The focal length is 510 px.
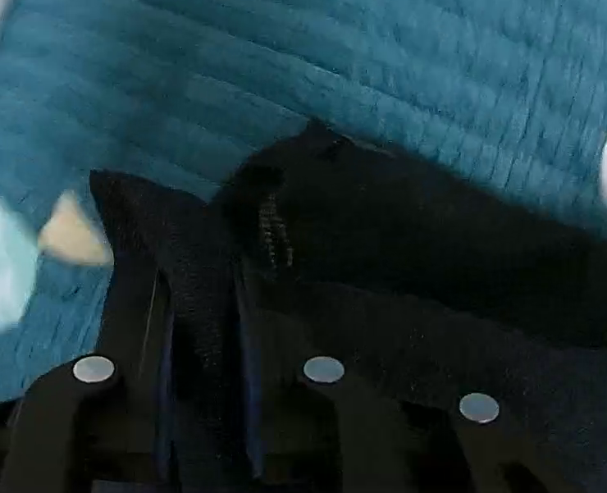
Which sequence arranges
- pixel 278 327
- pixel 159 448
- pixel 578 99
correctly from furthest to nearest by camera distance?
pixel 578 99
pixel 278 327
pixel 159 448

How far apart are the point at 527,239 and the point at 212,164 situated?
11.1cm

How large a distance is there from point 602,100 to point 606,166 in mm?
23

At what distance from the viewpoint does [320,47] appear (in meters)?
0.16

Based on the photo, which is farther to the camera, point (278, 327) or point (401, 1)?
point (401, 1)

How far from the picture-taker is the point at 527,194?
0.528 feet

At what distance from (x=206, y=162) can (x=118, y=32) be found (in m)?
0.06

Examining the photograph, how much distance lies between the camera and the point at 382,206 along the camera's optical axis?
0.16 metres

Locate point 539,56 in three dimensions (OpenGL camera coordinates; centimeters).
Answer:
(8.4, 5.9, -15.3)

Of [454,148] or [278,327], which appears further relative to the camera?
[454,148]

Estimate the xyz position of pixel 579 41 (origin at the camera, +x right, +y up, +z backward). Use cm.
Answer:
(10.1, 6.4, -15.0)

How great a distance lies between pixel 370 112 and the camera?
16.3 centimetres

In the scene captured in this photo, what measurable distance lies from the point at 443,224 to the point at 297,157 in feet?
0.17

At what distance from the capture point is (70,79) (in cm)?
17.1

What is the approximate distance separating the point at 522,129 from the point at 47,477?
162 millimetres

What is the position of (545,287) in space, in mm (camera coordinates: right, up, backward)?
(83, -17, -159)

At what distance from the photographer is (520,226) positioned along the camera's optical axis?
0.16m

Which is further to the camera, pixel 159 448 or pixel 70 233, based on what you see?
pixel 70 233

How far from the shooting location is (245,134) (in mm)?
167

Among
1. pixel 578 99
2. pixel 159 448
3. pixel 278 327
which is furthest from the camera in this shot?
pixel 578 99

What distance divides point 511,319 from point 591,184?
0.174 feet

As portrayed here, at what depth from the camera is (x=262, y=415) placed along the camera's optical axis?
8.0 cm

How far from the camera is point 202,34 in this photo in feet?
0.54
